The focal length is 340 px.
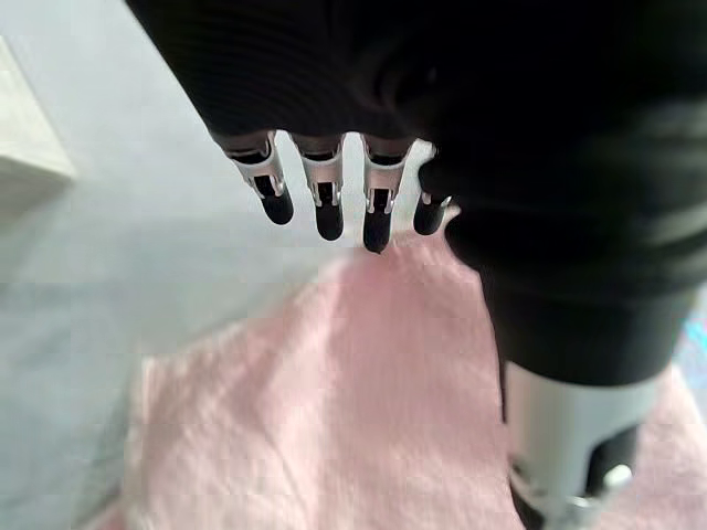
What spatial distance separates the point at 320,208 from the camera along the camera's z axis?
16.7cm

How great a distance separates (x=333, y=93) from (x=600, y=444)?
3.30 inches

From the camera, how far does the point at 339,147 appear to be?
0.131 meters

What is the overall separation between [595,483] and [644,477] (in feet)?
0.400

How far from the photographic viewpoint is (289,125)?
80mm

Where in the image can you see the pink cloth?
(330, 420)

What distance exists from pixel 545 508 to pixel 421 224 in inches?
4.64

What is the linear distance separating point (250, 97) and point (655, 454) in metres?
0.205

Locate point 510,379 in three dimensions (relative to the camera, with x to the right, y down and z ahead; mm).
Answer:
(30, 19, 70)

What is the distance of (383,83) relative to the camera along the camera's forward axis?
0.056 metres

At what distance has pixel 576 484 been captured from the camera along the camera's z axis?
71 mm

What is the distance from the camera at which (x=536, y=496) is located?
7.8cm

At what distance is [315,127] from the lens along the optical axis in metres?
0.079

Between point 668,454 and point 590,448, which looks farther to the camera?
point 668,454

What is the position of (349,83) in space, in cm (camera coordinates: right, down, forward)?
(-0.2, -3.6, 6.2)

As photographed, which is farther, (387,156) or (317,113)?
(387,156)

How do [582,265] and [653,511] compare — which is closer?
[582,265]

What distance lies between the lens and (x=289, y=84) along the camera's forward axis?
6.7 centimetres
